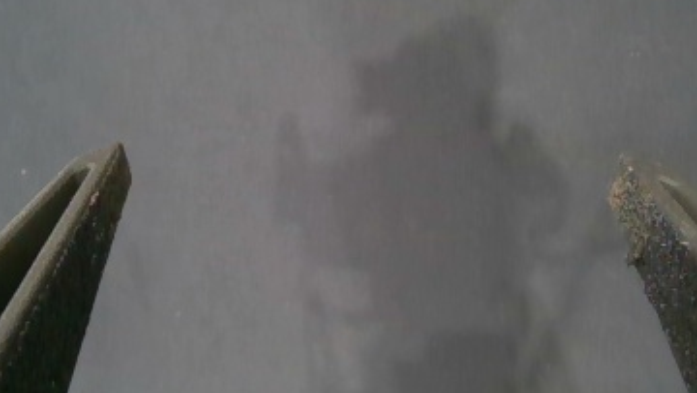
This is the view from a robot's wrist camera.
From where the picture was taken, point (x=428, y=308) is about 30.8 centimetres away.
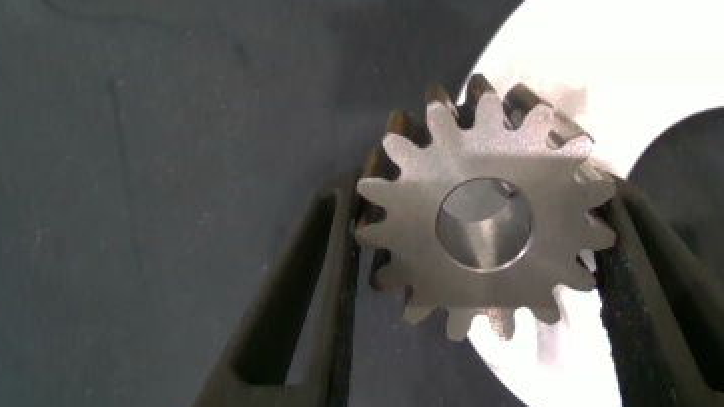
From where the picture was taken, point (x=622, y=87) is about 14.4 centimetres away.
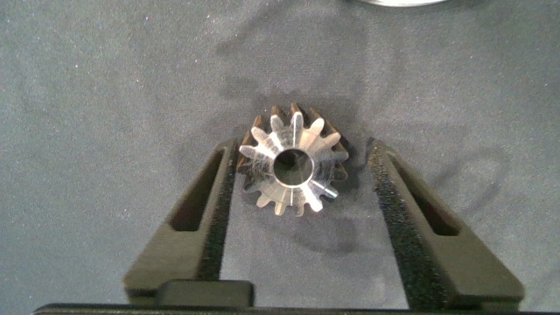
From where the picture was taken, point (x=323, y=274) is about 15.3 centimetres away.
